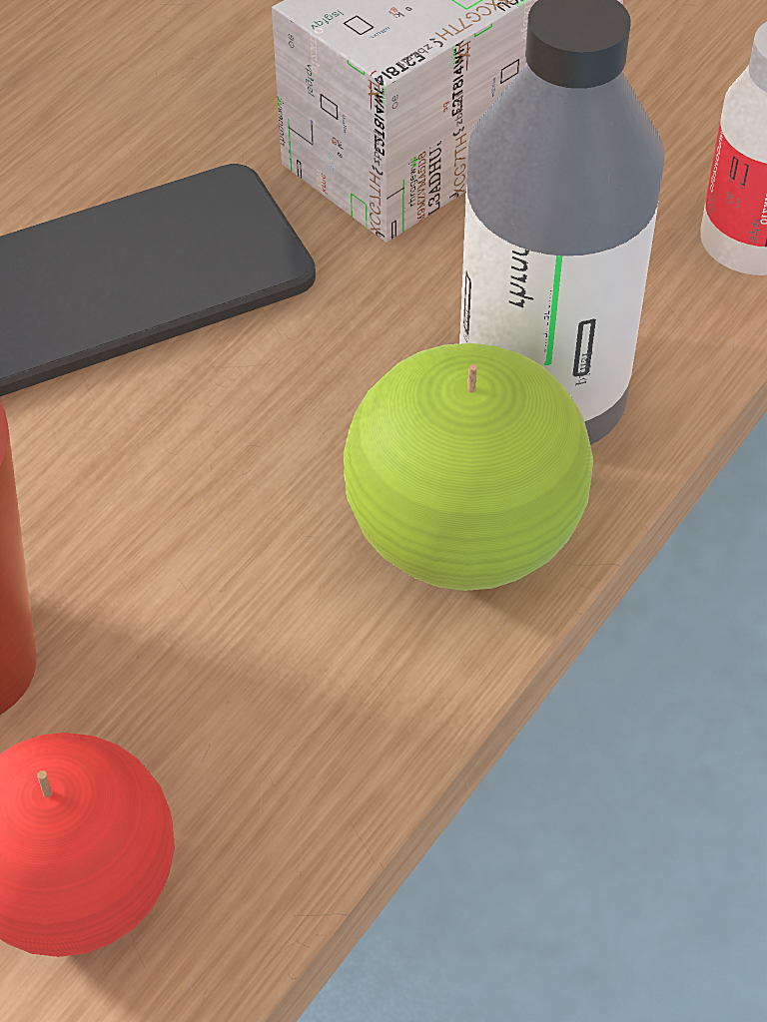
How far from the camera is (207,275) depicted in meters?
0.671

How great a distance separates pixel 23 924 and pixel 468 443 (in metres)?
0.190

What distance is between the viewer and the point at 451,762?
55.2 cm

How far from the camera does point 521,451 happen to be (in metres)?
0.540

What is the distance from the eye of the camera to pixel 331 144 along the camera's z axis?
683mm

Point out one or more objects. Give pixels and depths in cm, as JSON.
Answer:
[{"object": "box", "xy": [390, 97], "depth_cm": 63.9}]

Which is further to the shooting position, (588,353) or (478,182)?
(588,353)

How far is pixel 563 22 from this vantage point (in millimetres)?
518

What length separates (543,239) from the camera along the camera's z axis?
0.547 meters

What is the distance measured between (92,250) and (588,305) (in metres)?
0.211

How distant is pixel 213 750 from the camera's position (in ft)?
1.820

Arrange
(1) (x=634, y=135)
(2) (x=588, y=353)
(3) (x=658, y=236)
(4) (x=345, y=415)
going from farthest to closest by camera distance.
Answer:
1. (3) (x=658, y=236)
2. (4) (x=345, y=415)
3. (2) (x=588, y=353)
4. (1) (x=634, y=135)

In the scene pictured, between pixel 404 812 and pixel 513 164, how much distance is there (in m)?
0.200

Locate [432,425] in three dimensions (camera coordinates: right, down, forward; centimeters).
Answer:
(1.5, -2.6, 54.2)

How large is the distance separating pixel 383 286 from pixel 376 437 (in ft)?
0.467

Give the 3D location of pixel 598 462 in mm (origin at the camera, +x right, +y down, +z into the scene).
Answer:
(76, -17, 625)

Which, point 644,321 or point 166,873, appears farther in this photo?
point 644,321

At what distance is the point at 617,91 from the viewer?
1.739 feet
